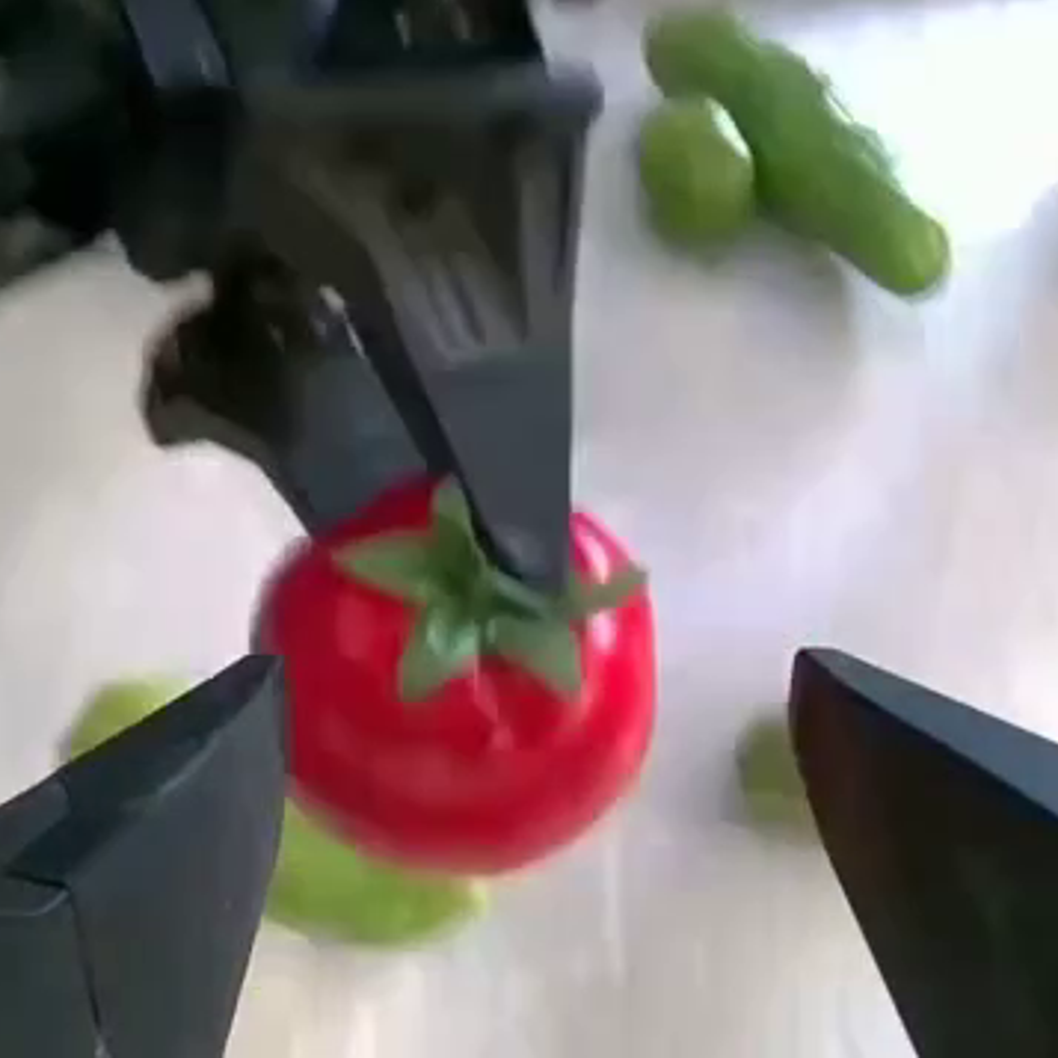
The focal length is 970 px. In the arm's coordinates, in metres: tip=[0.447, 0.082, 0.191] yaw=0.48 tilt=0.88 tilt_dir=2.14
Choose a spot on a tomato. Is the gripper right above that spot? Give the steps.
Tomato: at (457, 689)
Spot straight below the gripper: (565, 775)
Offset right in the picture ≈ -0.014 m
Offset up in the picture ≈ 0.012 m
Picture right, in the arm's axes = (cos(yaw), sin(yaw)) = (cos(0.48), sin(0.48)) = (0.887, 0.462)
Picture up, in the arm's axes = (-sin(yaw), cos(yaw)) = (-0.462, 0.887)
Move = offset right · picture right + offset up · picture up = -0.014 · (0.887, 0.462) + 0.012 · (-0.462, 0.887) = (-0.018, 0.004) m
New position = tip + move = (0.447, 0.082) + (-0.018, 0.004) = (0.429, 0.086) m
Length of the move = √((-0.018)² + 0.004²) = 0.018 m
Lined up (within 0.02 m)? 0.018 < 0.02, so yes
